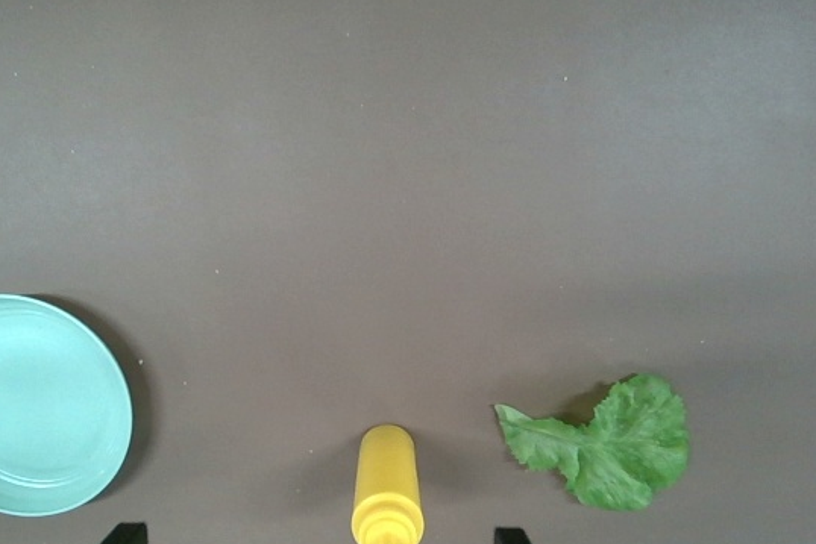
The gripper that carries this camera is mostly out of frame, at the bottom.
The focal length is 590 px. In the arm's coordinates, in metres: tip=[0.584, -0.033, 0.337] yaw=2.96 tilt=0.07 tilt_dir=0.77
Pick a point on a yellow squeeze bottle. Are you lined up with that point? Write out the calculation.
Yellow squeeze bottle: at (386, 520)
Going straight down, the gripper lands at: (363, 329)
Gap right in the image ≈ 0.017 m
Gap up in the image ≈ -0.097 m
Image right, in the arm's axes = (cos(yaw), sin(yaw)) = (cos(2.96), sin(2.96)) = (-0.984, 0.181)
Image up, in the arm's axes = (-sin(yaw), cos(yaw)) = (-0.181, -0.984)
Move = gap right · image right + gap up · image up = 0.017 · (-0.984, 0.181) + (-0.097) · (-0.181, -0.984) = (0.001, 0.099) m
New position = tip + move = (0.584, -0.033) + (0.001, 0.099) = (0.585, 0.066) m
Length of the move = √(0.001² + 0.099²) = 0.099 m
Lined up (within 0.02 m)? 0.099 ≥ 0.02, so no
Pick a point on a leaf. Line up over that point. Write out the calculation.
Leaf: at (628, 453)
Going straight down, the gripper lands at: (363, 329)
Gap right in the image ≈ 0.226 m
Gap up in the image ≈ -0.110 m
Image right, in the arm's axes = (cos(yaw), sin(yaw)) = (cos(2.96), sin(2.96)) = (-0.984, 0.181)
Image up, in the arm's axes = (-sin(yaw), cos(yaw)) = (-0.181, -0.984)
Move = gap right · image right + gap up · image up = 0.226 · (-0.984, 0.181) + (-0.110) · (-0.181, -0.984) = (-0.202, 0.149) m
New position = tip + move = (0.584, -0.033) + (-0.202, 0.149) = (0.382, 0.116) m
Length of the move = √((-0.202)² + 0.149²) = 0.251 m
Lined up already (within 0.02 m)? 0.251 ≥ 0.02, so no
